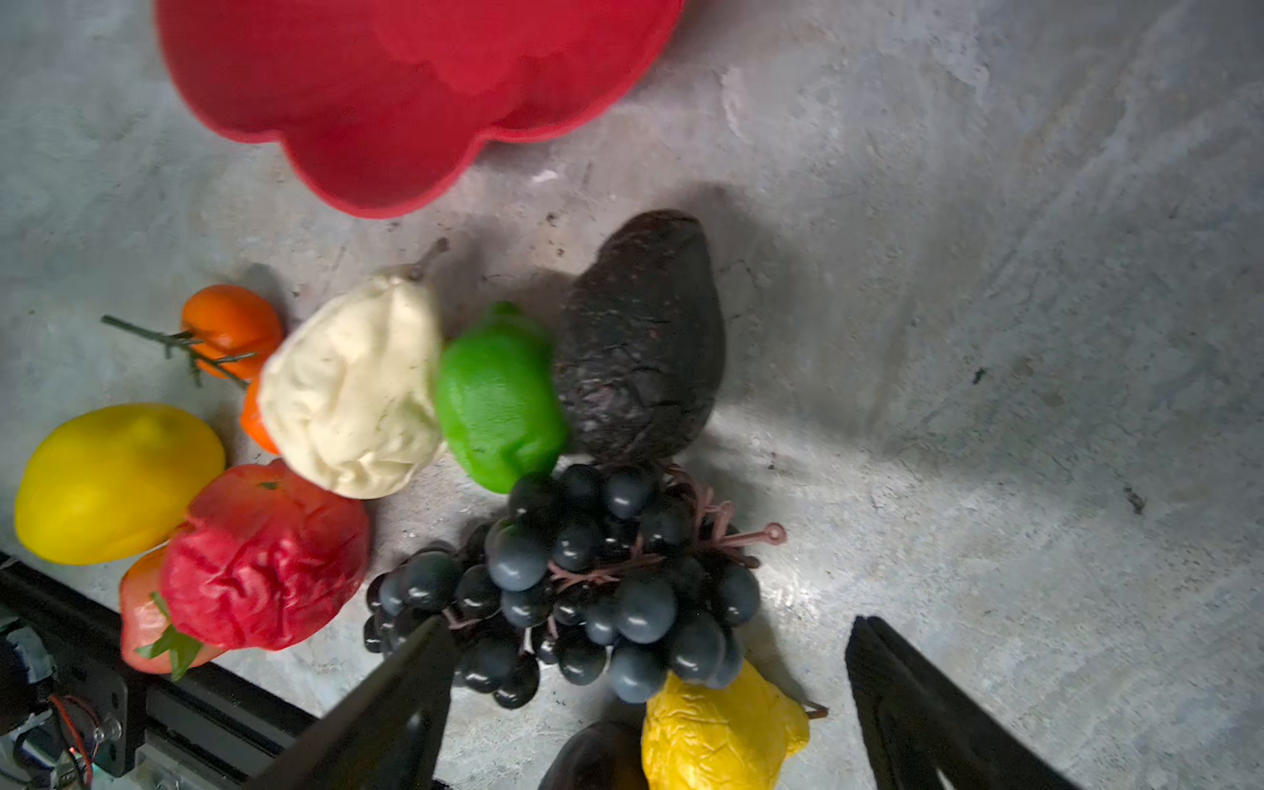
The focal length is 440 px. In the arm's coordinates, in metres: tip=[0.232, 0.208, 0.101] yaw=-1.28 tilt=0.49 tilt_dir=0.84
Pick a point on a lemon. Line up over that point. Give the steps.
Lemon: at (125, 465)
Where the gripper would land: (690, 542)
Error right in the image ≈ -0.256 m
Error up in the image ≈ 0.012 m
Image right, in the arm's axes = (cos(yaw), sin(yaw)) = (cos(-1.28), sin(-1.28)) = (0.287, -0.958)
Image up, in the arm's axes = (-sin(yaw), cos(yaw)) = (0.958, 0.287)
Move = error right × image right + error up × image up = -0.256 × (0.287, -0.958) + 0.012 × (0.958, 0.287) = (-0.062, 0.249) m
New position = tip + move = (0.232, 0.208) + (-0.062, 0.249) = (0.170, 0.457) m
Length of the move = √((-0.062)² + 0.249²) = 0.257 m
Lined up before the move (within 0.02 m)? 0.257 ≥ 0.02, so no
